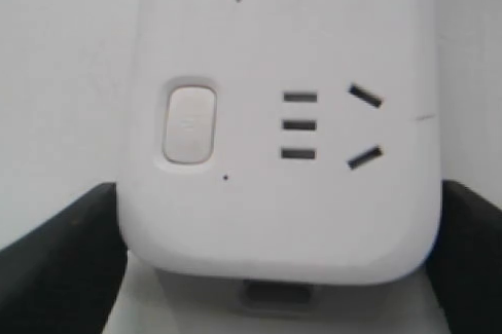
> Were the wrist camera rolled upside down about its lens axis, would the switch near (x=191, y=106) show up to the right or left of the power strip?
Right
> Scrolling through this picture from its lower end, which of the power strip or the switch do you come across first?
The power strip
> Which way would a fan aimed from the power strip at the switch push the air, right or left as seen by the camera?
Left
